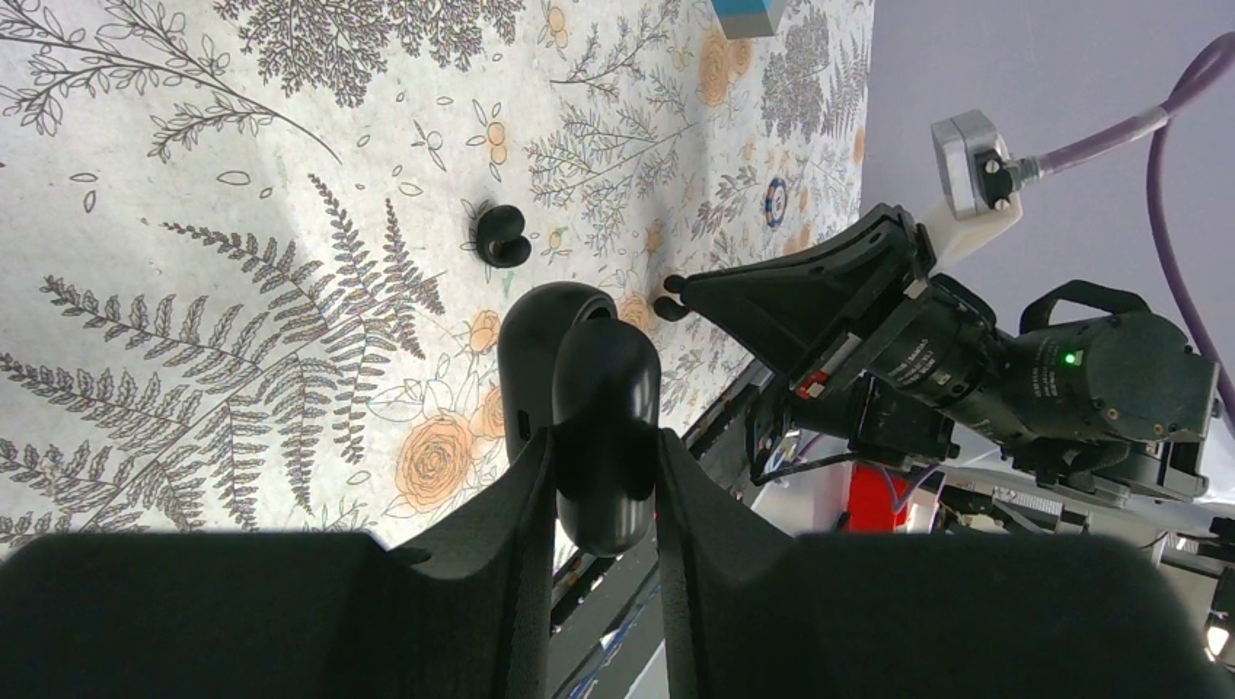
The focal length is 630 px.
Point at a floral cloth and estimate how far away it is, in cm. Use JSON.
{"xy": [264, 149], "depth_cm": 17.9}
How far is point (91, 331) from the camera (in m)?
0.153
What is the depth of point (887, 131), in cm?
74.1
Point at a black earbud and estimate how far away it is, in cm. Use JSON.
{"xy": [503, 248], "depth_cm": 26.1}
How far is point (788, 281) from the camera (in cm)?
34.0
